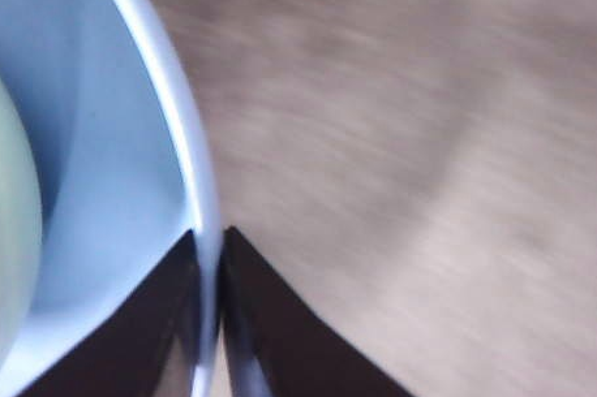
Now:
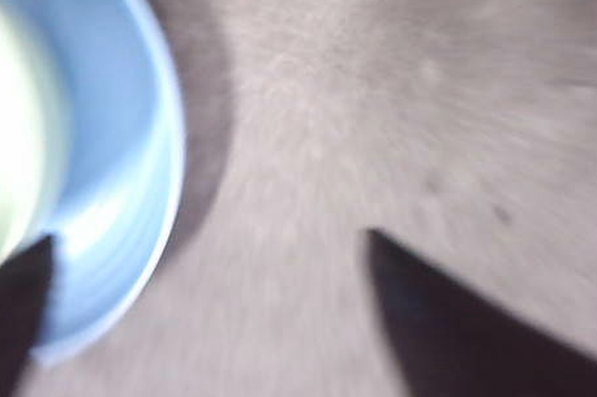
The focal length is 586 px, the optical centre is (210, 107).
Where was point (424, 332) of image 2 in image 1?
on the gripper
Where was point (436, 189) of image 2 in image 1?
[528, 240]
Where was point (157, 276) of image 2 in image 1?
hidden
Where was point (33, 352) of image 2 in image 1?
on the gripper
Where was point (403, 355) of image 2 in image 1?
on the gripper
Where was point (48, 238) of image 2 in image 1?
on the gripper
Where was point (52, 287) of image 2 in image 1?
on the gripper
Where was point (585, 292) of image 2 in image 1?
out of view
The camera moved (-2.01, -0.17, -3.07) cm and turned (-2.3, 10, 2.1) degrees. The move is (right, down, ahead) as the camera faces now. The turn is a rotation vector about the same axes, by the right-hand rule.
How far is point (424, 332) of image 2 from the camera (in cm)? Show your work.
In image 1: it moves with the camera, so can't triangulate
Depth by eye ≈ 9.0 cm
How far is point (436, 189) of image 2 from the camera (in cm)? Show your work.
In image 1: (528, 240)
Lens distortion: small
Without the rotation = (528, 240) rotated by (2.3, -10, -2.1) degrees = (408, 198)
Parallax in x = 408 − 436 = -28 px
Pixels from centre = 408 − 210 = 198 px
Depth = (focal length × move right − pixels from centre × move ahead) / parallax = (586 × (-2.01) − 198 × (-3.07)) / (-28) = (-1177.86 − (-607.86)) / (-28) = -570 / (-28) = 20.4 cm
